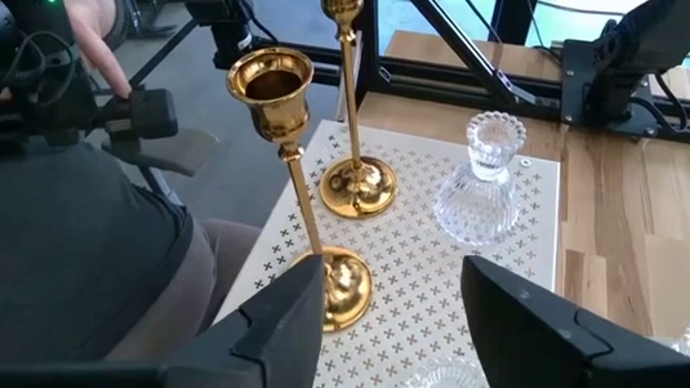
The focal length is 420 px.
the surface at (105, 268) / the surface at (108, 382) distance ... 605 mm
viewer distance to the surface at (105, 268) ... 555 mm
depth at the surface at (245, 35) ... 725 mm
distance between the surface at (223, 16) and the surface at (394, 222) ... 488 mm
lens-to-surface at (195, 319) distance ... 627 mm
